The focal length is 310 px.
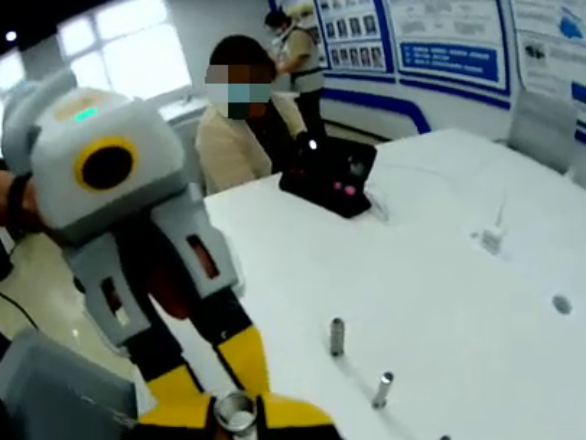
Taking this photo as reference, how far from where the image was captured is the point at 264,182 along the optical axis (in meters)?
0.775

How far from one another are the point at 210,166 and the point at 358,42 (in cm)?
265.2

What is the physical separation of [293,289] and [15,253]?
3767 mm

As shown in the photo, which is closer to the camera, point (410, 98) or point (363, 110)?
point (410, 98)

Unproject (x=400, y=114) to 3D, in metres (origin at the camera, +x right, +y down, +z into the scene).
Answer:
(1.083, -1.039, 2.739)

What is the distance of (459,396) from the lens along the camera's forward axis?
0.833 feet

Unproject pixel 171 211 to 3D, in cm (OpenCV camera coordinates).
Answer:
(-6.2, -0.5, 14.7)

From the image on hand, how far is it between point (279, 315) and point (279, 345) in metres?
0.051

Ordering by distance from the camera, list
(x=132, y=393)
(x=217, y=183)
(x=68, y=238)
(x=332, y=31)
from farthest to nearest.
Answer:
1. (x=332, y=31)
2. (x=217, y=183)
3. (x=132, y=393)
4. (x=68, y=238)

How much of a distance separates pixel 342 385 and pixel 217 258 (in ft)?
0.781

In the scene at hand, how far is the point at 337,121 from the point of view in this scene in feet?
12.384

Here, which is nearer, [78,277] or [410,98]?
[78,277]

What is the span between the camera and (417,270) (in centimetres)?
43.2

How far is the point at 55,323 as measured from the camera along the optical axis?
1429 millimetres

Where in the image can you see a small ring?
(233, 410)

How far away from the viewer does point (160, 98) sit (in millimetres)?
3780

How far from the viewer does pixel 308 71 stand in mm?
2273

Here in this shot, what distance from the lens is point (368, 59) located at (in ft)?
9.023
